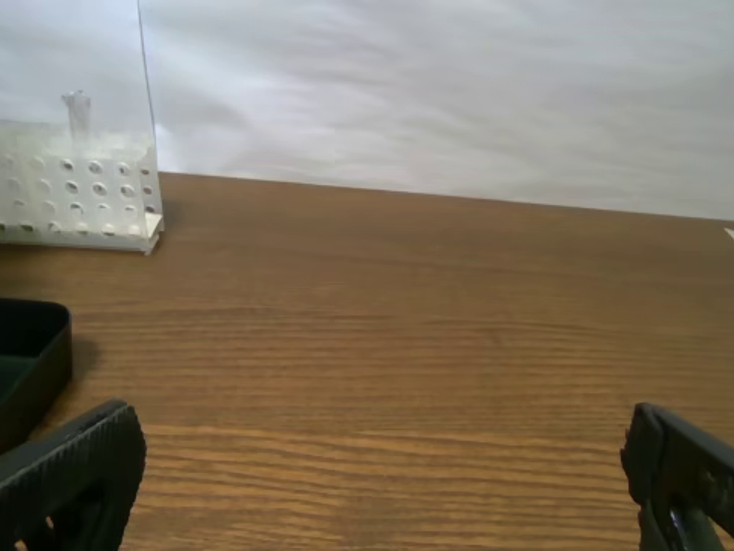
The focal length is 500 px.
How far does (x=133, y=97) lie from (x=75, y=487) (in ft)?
1.916

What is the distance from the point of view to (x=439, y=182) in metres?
0.629

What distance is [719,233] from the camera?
24.54 inches

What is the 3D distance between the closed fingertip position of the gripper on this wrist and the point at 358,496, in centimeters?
19.6

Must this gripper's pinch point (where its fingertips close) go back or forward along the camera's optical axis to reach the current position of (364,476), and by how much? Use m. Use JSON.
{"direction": "forward", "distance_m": 0.185}

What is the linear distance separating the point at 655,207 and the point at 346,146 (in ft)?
1.368

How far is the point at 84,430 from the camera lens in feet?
0.274

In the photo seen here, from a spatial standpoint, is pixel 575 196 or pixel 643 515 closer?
pixel 643 515

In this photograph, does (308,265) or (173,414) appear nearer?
(173,414)

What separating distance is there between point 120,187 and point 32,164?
0.223ft

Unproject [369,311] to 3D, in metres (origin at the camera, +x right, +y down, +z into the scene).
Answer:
(0.002, 0.030, 0.415)

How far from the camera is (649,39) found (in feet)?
1.752

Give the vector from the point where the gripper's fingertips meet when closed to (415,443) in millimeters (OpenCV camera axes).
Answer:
(26, 73, 209)

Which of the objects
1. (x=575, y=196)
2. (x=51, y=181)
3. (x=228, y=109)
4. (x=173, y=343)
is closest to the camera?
(x=173, y=343)

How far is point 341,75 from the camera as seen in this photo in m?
0.558

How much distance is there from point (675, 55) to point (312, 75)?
1.330 feet

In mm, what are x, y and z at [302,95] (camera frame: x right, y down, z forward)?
(-73, -204, 570)

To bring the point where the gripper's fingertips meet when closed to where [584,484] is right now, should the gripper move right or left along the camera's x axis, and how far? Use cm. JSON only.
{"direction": "right", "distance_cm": 12.7}

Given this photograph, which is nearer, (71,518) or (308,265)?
(71,518)

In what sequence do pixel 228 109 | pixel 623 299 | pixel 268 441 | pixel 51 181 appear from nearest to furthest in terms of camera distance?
pixel 268 441 → pixel 51 181 → pixel 623 299 → pixel 228 109

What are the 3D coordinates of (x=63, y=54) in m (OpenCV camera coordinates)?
(-0.323, -0.236, 0.542)

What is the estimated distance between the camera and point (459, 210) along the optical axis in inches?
23.60

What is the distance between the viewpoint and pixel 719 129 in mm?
591

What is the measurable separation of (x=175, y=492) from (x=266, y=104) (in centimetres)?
43.9

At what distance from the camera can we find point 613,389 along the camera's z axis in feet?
1.193

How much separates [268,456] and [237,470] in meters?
0.018

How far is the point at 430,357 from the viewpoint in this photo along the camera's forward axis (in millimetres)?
375
